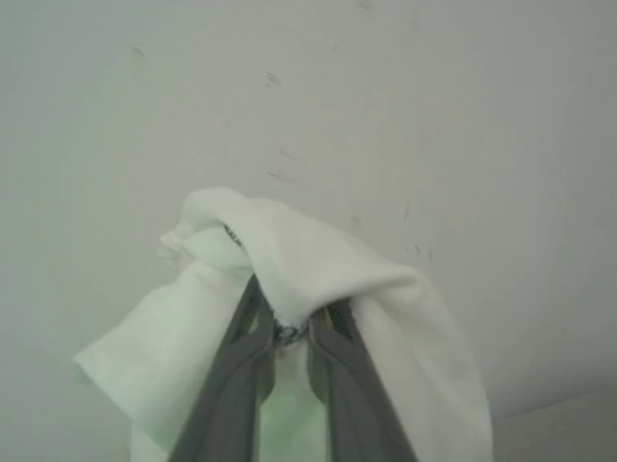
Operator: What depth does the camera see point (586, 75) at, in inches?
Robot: 18.1 in
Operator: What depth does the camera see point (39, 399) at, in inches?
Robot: 18.4 in
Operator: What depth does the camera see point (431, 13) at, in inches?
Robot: 15.6 in
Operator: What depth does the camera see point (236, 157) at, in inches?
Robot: 16.1 in
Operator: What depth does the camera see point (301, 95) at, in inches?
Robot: 15.7 in
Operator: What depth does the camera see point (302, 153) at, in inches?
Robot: 16.6 in
